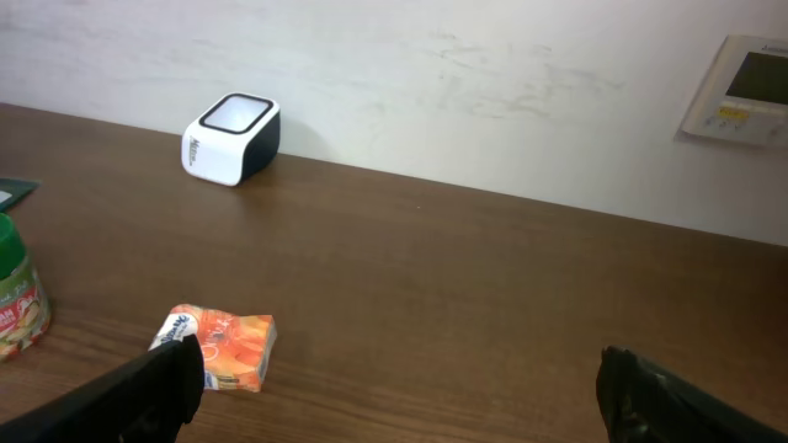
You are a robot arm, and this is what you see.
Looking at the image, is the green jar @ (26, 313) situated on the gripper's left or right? left
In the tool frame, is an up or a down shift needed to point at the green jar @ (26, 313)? down
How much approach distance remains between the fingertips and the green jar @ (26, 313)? approximately 14.3 cm
